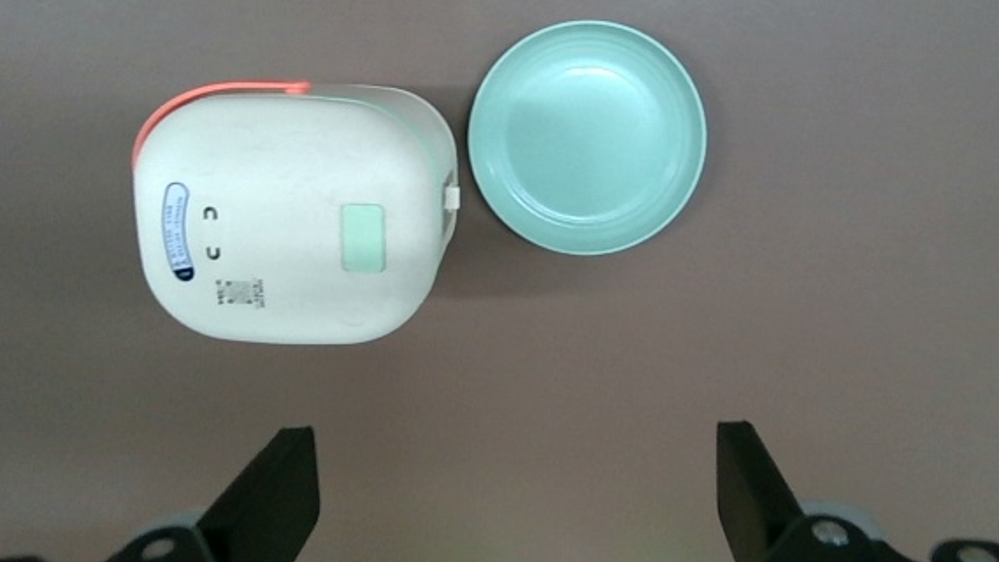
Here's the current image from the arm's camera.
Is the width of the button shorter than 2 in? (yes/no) yes
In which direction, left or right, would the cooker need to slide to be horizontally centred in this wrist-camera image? right
